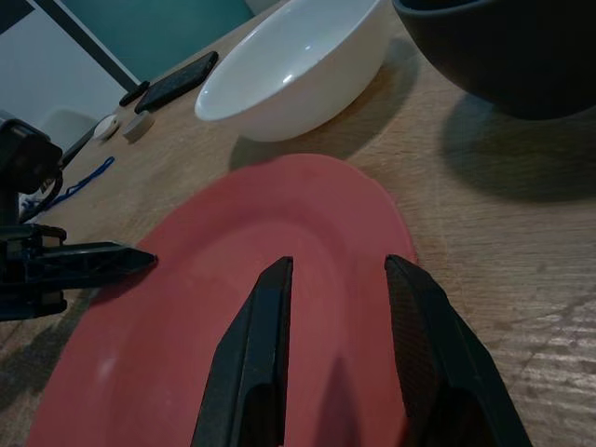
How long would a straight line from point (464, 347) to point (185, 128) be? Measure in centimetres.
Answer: 43
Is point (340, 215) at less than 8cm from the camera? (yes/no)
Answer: no
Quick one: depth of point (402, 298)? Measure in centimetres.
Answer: 9
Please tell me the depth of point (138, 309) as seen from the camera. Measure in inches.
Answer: 10
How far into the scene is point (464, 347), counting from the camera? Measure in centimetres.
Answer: 7
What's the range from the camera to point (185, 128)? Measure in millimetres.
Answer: 448
